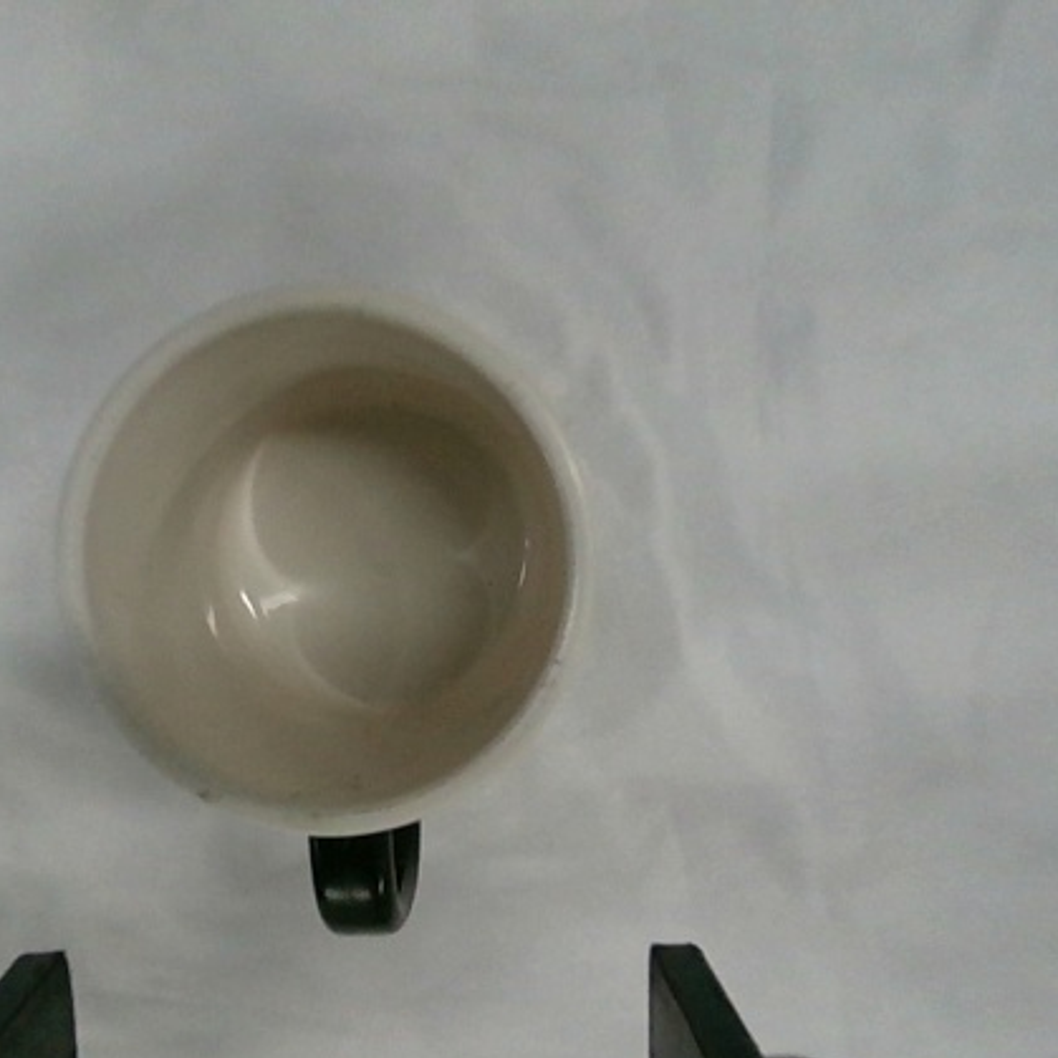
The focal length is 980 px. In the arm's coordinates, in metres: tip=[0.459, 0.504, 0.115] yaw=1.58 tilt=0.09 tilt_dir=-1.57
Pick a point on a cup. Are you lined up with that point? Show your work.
Cup: at (324, 503)
Going straight down, the gripper lands at: (392, 868)
Error right in the image ≈ -0.019 m
Error up in the image ≈ 0.077 m
Image right, in the arm's axes = (cos(yaw), sin(yaw)) = (cos(1.58), sin(1.58)) = (-0.009, 1.000)
Image up, in the arm's axes = (-sin(yaw), cos(yaw)) = (-1.000, -0.009)
Move = error right × image right + error up × image up = -0.019 × (-0.009, 1.000) + 0.077 × (-1.000, -0.009) = (-0.077, -0.020) m
Goal = tip + move = (0.459, 0.504) + (-0.077, -0.020) = (0.382, 0.484) m
Length of the move = √((-0.077)² + (-0.020)²) = 0.080 m
Lined up (within 0.02 m)? 0.080 ≥ 0.02, so no
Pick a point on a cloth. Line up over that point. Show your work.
Cloth: at (857, 284)
Going straight down, the gripper lands at: (392, 868)
Error right in the image ≈ 0.107 m
Error up in the image ≈ 0.127 m
Image right, in the arm's axes = (cos(yaw), sin(yaw)) = (cos(1.58), sin(1.58)) = (-0.009, 1.000)
Image up, in the arm's axes = (-sin(yaw), cos(yaw)) = (-1.000, -0.009)
Move = error right × image right + error up × image up = 0.107 × (-0.009, 1.000) + 0.127 × (-1.000, -0.009) = (-0.128, 0.106) m
Goal = tip + move = (0.459, 0.504) + (-0.128, 0.106) = (0.331, 0.610) m
Length of the move = √((-0.128)² + 0.106²) = 0.166 m
Already lined up (within 0.02 m)? 0.166 ≥ 0.02, so no
